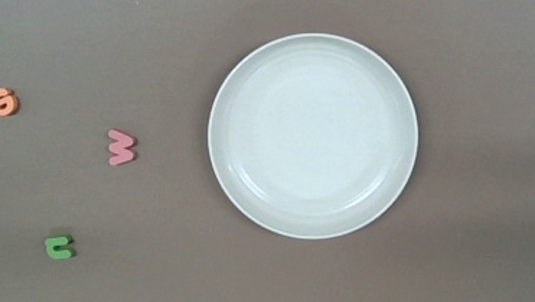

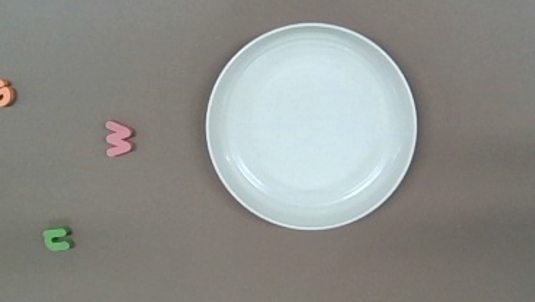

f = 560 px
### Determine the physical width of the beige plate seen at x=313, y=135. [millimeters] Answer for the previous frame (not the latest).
201 millimetres

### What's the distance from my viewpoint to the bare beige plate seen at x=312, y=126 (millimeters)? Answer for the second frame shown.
547 millimetres

